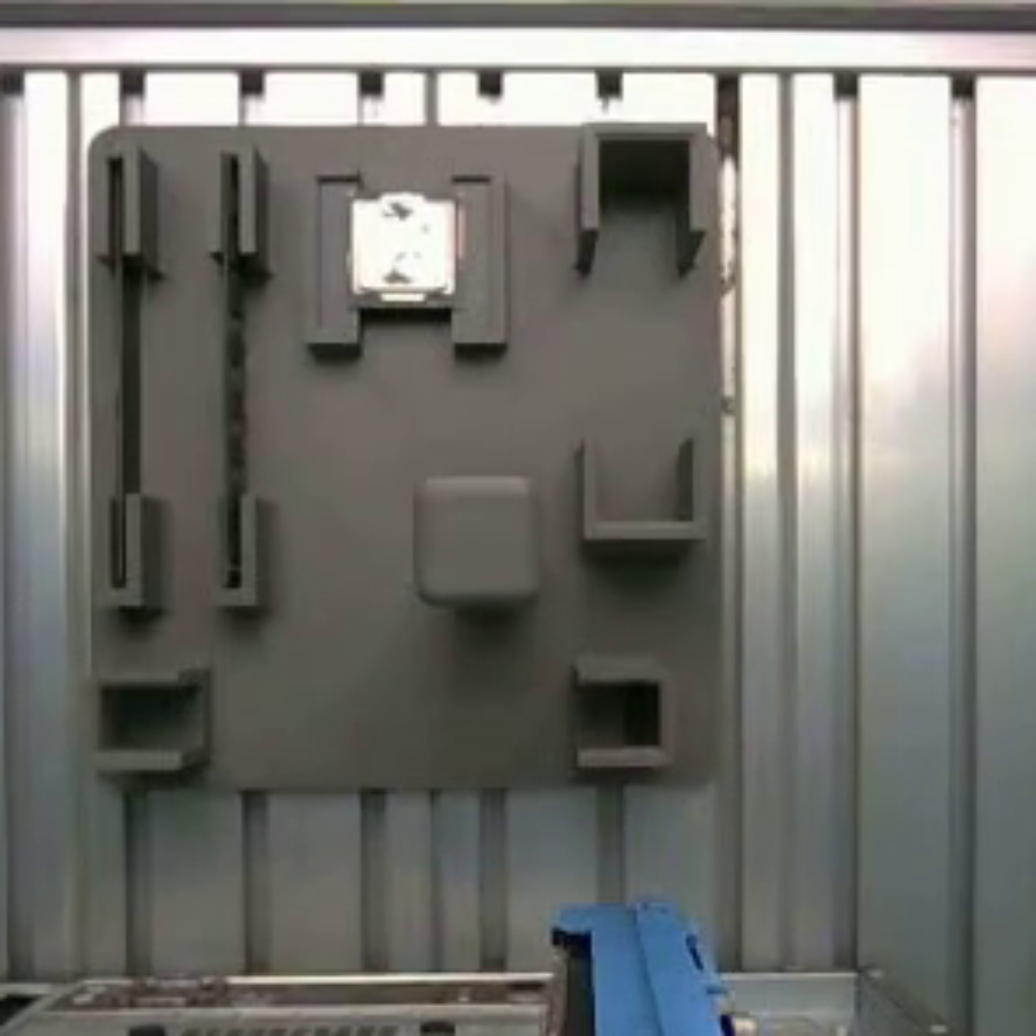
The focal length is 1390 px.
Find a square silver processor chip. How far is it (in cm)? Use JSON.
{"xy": [400, 232], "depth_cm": 44.0}
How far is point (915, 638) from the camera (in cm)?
46.8
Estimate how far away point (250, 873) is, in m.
0.46
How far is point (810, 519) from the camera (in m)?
0.47
